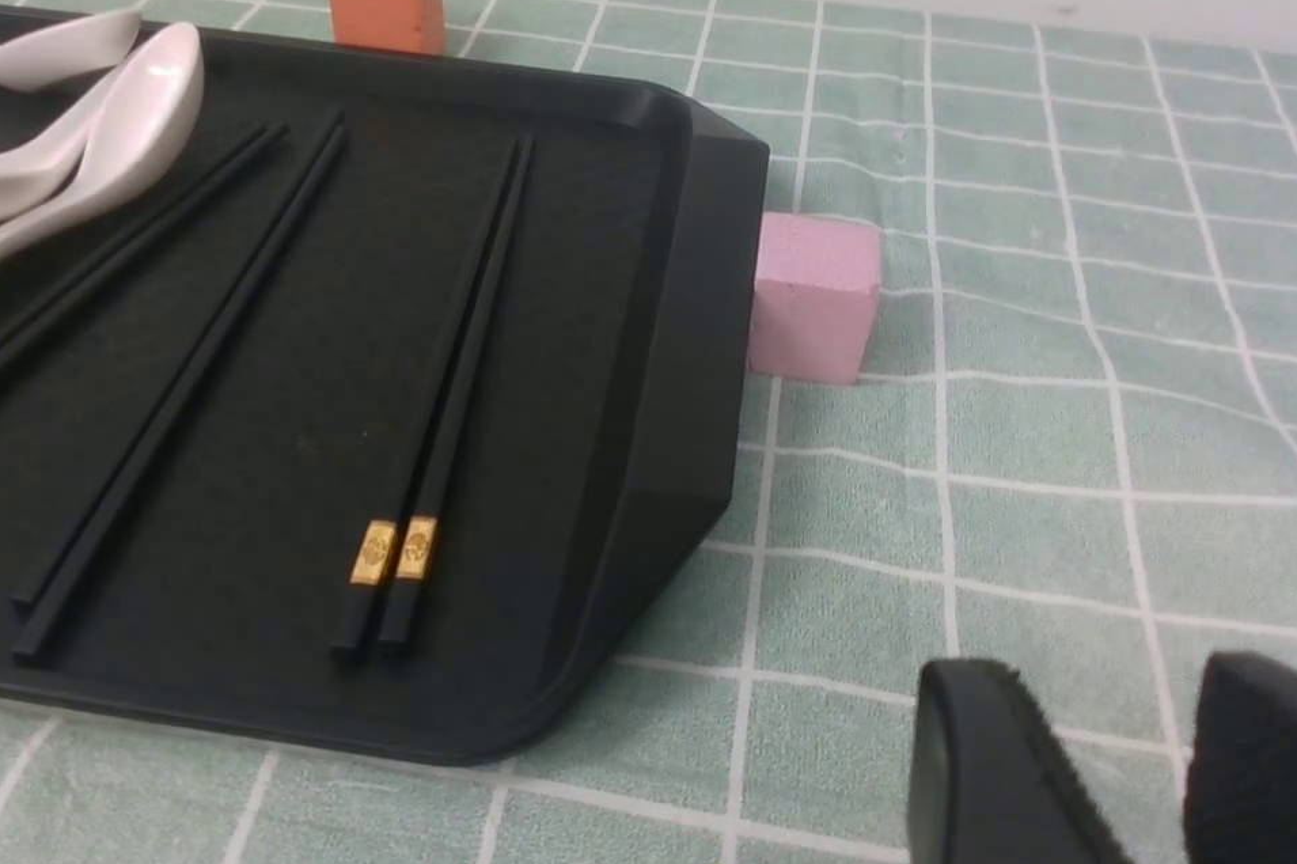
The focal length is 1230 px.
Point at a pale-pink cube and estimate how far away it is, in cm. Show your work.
Position in the image: (815, 298)
Edges: (808, 380), (823, 217)
Size in the image = √((823 − 808)² + (380 − 217)²) = 164 px
Actual size ≈ 5.0 cm
Depth = focal length × actual size / size in the image = 1230 × 5.0 / 164 = 37.5 cm
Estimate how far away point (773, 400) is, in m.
0.365
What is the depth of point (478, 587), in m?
0.303
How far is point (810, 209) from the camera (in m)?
0.460
